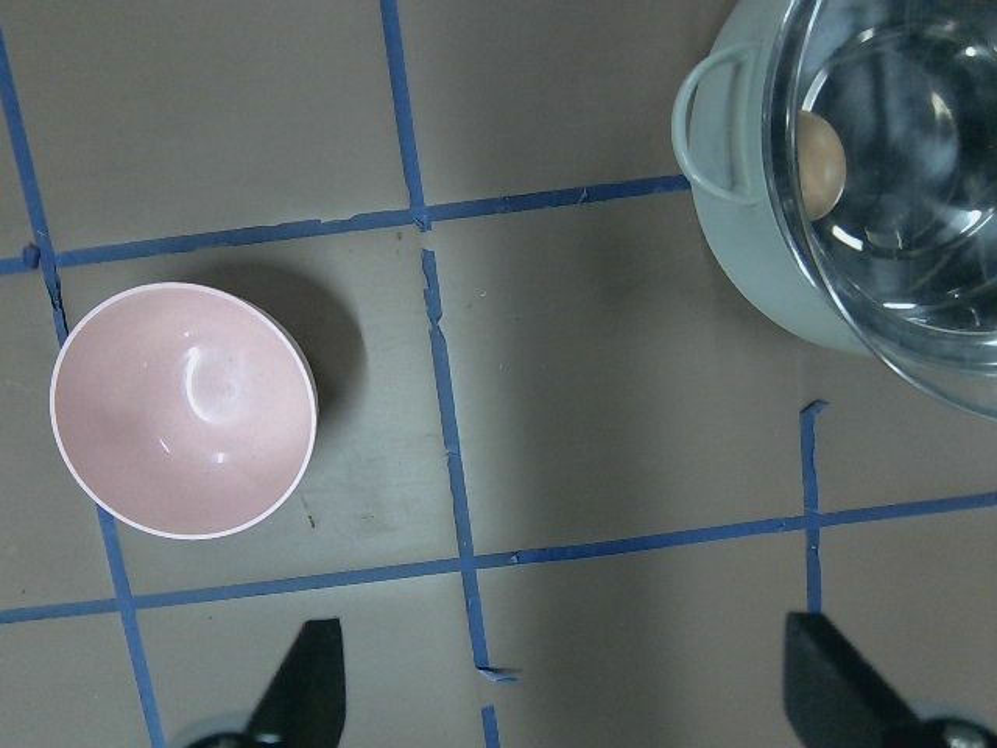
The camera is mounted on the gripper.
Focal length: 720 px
Which side of the fingers is the egg near (818,144) on, and how far over? Answer: right by 15.1 cm
Distance from the end of the fingers to the pink bowl near (184,413), please. Answer: 37.4 cm
What is the distance that the fingertips are from the lid near (880,92)? Answer: 39.0 cm
Quick check: fingertips to the egg near (818,144), along the approach axis, how far? Answer: 23.8 cm
The egg near (818,144): does the gripper go up or down in its camera picture to point straight at it? Answer: up
